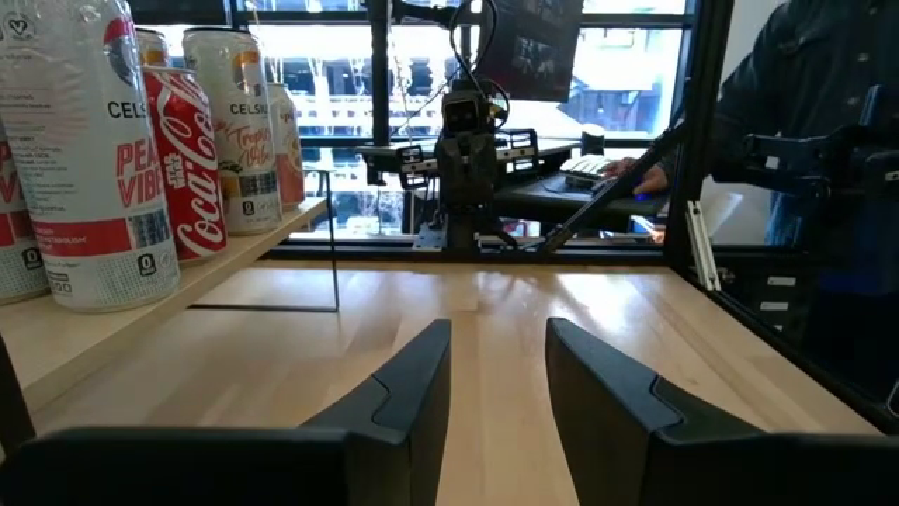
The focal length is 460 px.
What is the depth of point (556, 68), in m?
1.28
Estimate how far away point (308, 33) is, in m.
3.23
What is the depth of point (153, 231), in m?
0.23
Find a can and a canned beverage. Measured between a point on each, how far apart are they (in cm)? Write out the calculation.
Can: pixel (73, 96), depth ≈ 19.8 cm
Canned beverage: pixel (176, 97), depth ≈ 26.7 cm
Difference in the image plane ≈ 2.4 cm
Depth difference = 26.7 - 19.8 = 6.9 cm
Distance = sqrt(difference in the image plane^2 + depth difference^2) = sqrt(2.4^2 + 6.9^2) = 7.3 cm
